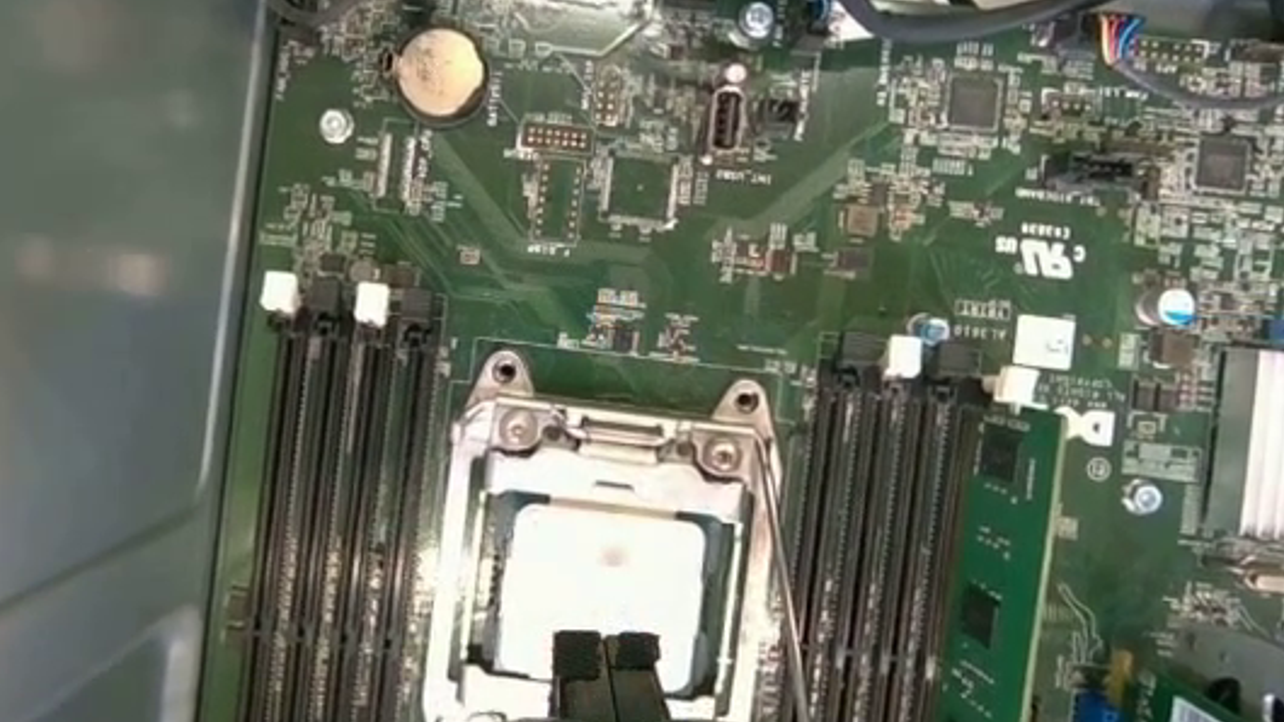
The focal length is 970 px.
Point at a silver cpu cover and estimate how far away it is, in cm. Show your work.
Pixel: (592, 519)
Edges: (441, 550), (774, 586)
Apparent span = √((774 - 441)² + (586 - 550)²) = 335 px
Physical span ≈ 7.7 cm
Depth = focal length × physical span / apparent span = 970 × 7.7 / 335 = 22.3 cm
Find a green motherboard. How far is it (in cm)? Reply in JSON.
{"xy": [587, 170], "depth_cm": 22.3}
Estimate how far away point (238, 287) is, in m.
0.22
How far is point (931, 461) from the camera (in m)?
0.22
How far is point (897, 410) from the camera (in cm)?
21.8
